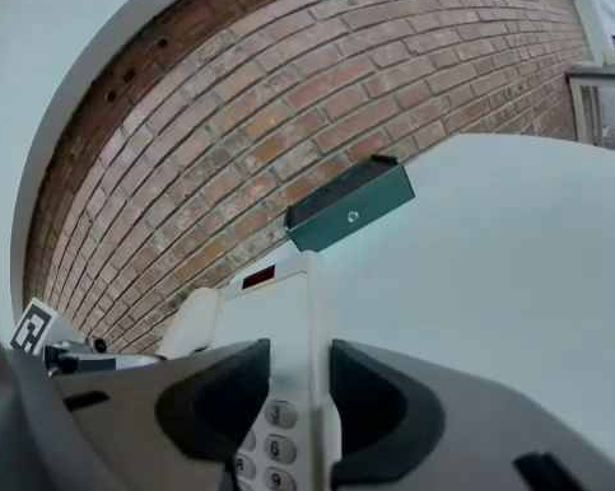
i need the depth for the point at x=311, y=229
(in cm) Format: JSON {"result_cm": 35.1}
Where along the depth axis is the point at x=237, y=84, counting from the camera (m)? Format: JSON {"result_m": 0.350}
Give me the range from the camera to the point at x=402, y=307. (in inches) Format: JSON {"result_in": 7.7}
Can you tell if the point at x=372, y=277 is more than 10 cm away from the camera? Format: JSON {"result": true}
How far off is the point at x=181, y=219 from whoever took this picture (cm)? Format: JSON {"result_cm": 46.1}
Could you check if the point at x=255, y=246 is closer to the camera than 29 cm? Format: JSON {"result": false}
